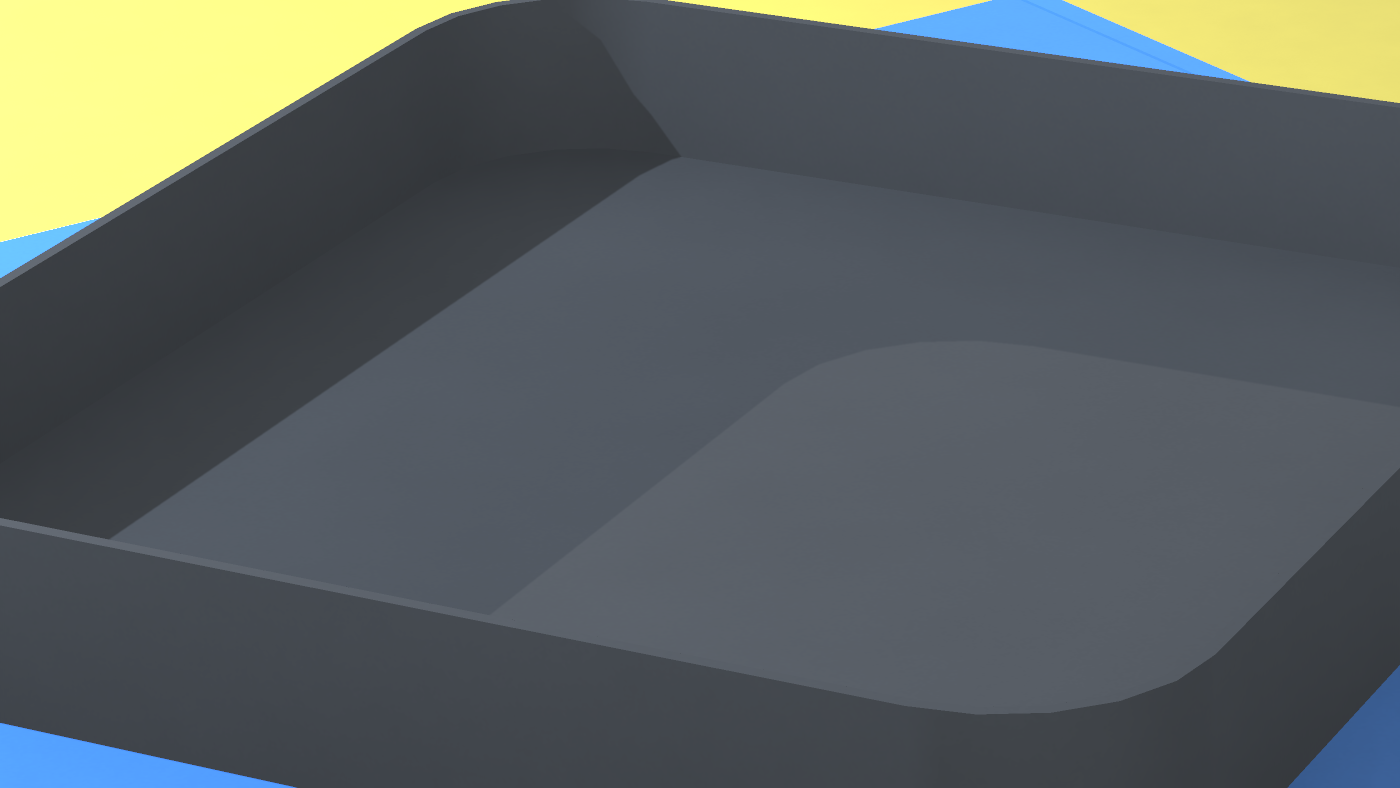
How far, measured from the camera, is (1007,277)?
901 mm

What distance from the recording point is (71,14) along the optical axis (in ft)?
9.511

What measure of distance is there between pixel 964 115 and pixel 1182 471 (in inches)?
4.70

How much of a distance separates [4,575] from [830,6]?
6.997 feet

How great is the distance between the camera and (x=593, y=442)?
0.844m

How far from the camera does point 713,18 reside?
37.16 inches

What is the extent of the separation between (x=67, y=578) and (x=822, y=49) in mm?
227

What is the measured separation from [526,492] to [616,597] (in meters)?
0.040

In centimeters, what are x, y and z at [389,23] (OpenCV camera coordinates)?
(-16.0, -19.1, 287.0)

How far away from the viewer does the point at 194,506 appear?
827 millimetres

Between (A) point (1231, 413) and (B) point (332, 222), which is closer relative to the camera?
(A) point (1231, 413)

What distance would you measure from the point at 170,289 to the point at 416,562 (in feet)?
0.310

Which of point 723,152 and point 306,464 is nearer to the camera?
point 306,464

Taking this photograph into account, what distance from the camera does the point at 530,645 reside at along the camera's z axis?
0.719 metres

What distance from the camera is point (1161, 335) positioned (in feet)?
2.875

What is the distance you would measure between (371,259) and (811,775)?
9.18 inches

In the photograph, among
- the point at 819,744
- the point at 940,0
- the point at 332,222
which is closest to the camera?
the point at 819,744

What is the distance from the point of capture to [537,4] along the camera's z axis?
95.2 cm

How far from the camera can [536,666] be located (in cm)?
72.0

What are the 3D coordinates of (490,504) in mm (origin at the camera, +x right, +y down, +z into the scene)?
(-31, 16, 824)

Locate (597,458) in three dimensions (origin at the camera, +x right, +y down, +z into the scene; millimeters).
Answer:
(-15, 10, 838)

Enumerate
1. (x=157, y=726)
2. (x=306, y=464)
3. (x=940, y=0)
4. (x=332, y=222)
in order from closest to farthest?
(x=157, y=726)
(x=306, y=464)
(x=332, y=222)
(x=940, y=0)
